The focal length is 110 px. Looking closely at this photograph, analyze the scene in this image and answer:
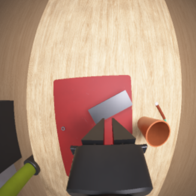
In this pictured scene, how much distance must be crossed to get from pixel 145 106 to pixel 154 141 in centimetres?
12.8

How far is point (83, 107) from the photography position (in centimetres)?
34.6

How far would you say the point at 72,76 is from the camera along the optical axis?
0.350 metres

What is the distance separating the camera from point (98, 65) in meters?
0.343

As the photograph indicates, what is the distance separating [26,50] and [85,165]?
58.76 inches

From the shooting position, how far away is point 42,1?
104.3cm

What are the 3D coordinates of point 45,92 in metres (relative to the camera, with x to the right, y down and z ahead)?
(-0.191, -0.021, 0.359)

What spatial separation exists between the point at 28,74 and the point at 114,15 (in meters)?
0.416

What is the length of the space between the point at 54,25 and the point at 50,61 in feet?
0.560

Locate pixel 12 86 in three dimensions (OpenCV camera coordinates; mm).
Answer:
(-1123, -158, 1078)

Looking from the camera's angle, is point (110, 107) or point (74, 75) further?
point (74, 75)

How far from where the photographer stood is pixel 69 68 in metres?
0.351

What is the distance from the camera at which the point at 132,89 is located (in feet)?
1.099

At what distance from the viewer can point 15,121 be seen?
1.082 meters

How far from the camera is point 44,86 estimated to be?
0.360 metres

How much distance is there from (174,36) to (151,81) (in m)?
0.247

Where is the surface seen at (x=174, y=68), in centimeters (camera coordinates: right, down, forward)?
(28.5, -11.5, 32.0)

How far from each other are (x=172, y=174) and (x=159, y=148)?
129.6cm

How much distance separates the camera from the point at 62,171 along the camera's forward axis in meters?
0.361

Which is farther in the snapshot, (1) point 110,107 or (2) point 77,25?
(2) point 77,25
